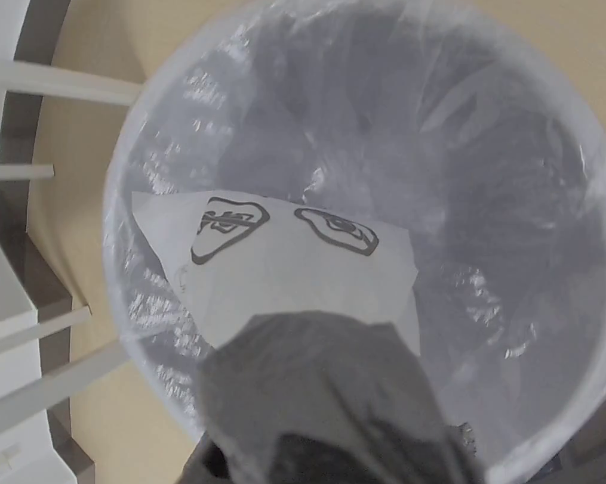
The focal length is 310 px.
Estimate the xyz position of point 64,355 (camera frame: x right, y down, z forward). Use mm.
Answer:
(-646, 329, 703)

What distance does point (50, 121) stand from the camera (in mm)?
545

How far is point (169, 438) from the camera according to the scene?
62.9 centimetres

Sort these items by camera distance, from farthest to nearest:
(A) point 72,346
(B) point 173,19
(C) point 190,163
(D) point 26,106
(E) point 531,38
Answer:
(A) point 72,346 > (D) point 26,106 > (B) point 173,19 > (E) point 531,38 > (C) point 190,163

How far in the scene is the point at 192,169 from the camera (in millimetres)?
148

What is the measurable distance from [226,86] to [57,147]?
2.227ft

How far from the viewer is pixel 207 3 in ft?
1.11

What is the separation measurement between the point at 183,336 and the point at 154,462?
33.11 inches

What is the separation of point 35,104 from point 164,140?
0.75 m

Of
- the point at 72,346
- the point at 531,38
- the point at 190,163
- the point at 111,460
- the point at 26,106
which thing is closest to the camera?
the point at 190,163

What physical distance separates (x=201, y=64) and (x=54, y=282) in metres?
0.80

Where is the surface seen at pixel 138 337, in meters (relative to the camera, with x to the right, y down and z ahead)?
(-0.091, 0.055, 0.159)

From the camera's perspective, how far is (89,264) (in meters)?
0.58

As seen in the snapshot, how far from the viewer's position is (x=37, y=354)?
61.3 centimetres

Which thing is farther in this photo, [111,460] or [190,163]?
[111,460]

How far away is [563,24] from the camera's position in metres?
0.20

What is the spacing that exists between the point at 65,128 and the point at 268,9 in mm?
675

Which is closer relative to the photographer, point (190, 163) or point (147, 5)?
point (190, 163)

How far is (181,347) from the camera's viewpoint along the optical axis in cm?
16.8

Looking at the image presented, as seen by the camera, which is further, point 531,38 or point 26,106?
point 26,106

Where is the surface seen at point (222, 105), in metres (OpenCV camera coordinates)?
(-0.037, -0.061, 0.129)

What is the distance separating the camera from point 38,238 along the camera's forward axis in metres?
0.67
